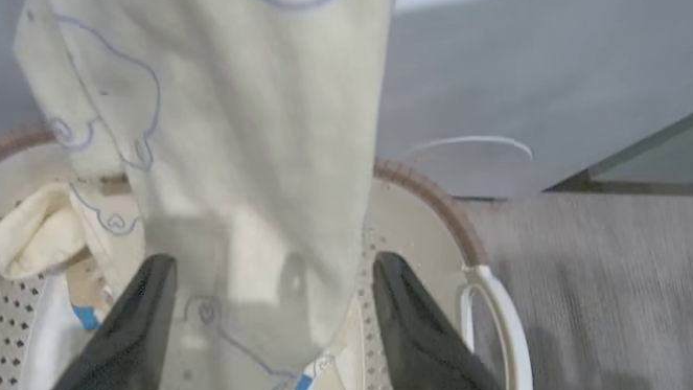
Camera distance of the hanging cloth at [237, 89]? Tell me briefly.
Close to 13.8cm.

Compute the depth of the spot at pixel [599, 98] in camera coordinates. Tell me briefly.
29.0cm, roughly.

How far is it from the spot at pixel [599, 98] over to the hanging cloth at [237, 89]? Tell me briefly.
About 22.4cm.

